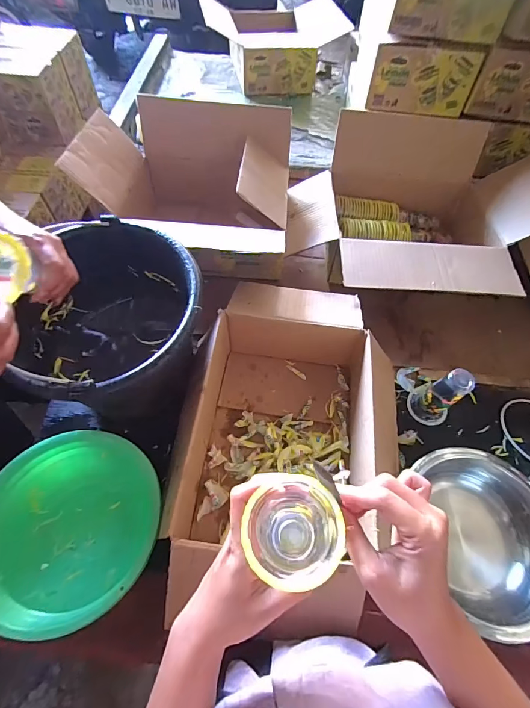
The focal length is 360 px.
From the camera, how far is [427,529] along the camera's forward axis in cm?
23.6

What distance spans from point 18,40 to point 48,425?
5.956 ft

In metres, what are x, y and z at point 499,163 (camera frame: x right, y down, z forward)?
(0.638, -0.519, 0.943)

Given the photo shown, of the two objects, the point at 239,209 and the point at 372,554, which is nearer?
the point at 372,554

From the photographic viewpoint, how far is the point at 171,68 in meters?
1.259

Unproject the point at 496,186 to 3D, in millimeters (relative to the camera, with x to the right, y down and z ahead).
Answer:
(517, -374, 775)

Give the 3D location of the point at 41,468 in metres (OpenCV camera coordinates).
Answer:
(-0.316, 0.161, 0.520)

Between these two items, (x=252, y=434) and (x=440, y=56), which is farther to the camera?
(x=440, y=56)

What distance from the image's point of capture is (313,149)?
1.023 m

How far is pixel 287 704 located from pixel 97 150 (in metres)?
0.856

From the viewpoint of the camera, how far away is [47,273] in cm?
41.4

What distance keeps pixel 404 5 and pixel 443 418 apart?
836 mm

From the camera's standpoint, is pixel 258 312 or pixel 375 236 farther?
pixel 375 236

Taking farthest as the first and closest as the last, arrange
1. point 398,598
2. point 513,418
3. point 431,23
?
point 431,23 > point 513,418 > point 398,598

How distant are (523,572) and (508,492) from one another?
10.3 centimetres

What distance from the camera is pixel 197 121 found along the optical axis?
2.582 ft

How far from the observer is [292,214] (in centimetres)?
82.5

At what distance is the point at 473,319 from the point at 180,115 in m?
0.778

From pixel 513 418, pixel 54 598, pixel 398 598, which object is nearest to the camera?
pixel 398 598

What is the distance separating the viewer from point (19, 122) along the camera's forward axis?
5.073 feet

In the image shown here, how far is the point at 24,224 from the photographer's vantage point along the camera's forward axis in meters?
0.447

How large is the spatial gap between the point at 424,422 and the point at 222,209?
0.679m

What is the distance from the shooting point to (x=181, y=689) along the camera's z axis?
261 mm
